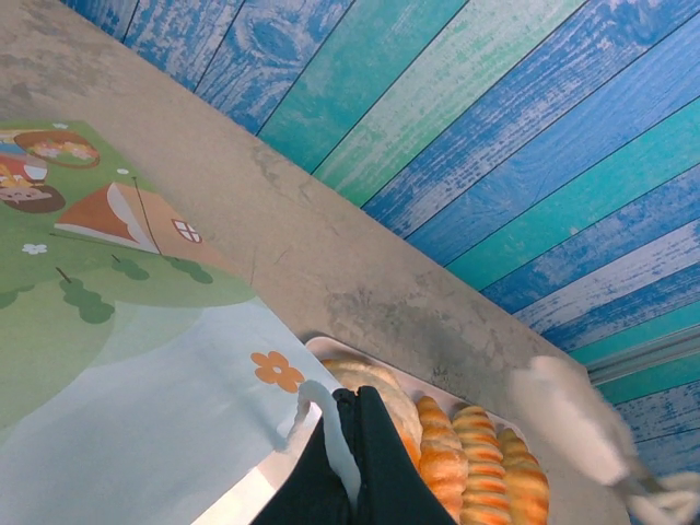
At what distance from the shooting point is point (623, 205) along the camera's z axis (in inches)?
24.62

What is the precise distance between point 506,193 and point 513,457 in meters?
0.361

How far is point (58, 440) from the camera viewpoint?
14.3 cm

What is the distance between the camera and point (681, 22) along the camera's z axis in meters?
0.455

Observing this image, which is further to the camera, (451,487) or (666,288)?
(666,288)

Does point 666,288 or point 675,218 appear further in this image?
point 666,288

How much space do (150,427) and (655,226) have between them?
0.740 meters

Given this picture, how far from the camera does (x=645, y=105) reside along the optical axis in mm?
520

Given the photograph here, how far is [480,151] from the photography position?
587mm

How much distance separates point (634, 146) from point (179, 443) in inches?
24.94

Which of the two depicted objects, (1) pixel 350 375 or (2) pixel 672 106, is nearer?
(1) pixel 350 375

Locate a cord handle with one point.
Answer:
[298, 421]

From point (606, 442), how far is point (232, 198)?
16.41 inches

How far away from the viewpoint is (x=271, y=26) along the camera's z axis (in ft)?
1.618

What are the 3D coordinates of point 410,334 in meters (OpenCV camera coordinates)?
(0.079, 0.095, 0.574)

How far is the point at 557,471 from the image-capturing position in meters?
0.631

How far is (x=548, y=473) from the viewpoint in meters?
0.617

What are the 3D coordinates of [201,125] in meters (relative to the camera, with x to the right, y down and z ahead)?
(-0.182, -0.167, 0.516)
